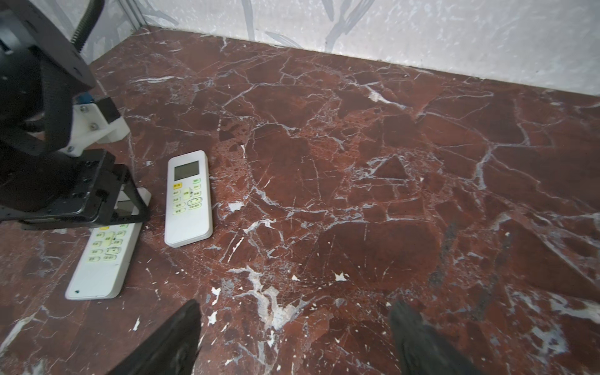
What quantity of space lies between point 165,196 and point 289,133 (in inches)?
8.16

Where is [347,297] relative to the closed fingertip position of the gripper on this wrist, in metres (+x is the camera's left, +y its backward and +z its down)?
(-0.059, -0.128, 0.057)

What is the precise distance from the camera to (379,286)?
225mm

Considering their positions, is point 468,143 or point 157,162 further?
point 157,162

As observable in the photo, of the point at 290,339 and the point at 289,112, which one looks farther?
the point at 289,112

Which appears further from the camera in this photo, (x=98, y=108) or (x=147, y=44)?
(x=147, y=44)

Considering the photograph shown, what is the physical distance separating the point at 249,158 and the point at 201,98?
18.5 centimetres

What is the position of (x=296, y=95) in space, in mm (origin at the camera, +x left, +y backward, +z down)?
(-7, -392, -163)

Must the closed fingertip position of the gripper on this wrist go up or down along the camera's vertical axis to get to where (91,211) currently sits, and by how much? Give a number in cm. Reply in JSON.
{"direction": "up", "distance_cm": 3.2}

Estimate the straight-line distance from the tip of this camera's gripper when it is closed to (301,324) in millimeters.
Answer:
143

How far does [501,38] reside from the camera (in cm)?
35.3

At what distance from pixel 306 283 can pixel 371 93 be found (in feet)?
1.049

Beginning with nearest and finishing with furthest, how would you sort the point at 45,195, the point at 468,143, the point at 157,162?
the point at 45,195 → the point at 468,143 → the point at 157,162

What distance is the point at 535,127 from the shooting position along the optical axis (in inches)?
12.15

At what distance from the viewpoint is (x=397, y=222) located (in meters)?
0.257

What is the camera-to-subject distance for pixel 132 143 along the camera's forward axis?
0.368 m

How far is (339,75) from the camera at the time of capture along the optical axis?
0.409 m

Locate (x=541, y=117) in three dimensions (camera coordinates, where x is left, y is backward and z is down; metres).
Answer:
(-0.373, -0.316, -0.100)

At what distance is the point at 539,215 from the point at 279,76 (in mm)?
435

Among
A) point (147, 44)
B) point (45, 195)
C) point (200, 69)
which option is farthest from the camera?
point (147, 44)

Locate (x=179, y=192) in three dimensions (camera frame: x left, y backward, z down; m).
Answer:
(0.152, -0.286, 0.005)

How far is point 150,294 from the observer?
0.787ft

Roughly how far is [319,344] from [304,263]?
0.238 feet

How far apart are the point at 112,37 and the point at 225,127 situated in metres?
0.563

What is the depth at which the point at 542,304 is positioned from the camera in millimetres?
205

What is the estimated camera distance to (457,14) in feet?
1.159

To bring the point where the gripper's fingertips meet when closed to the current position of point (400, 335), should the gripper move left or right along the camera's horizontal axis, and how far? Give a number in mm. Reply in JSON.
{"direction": "right", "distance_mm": 44}
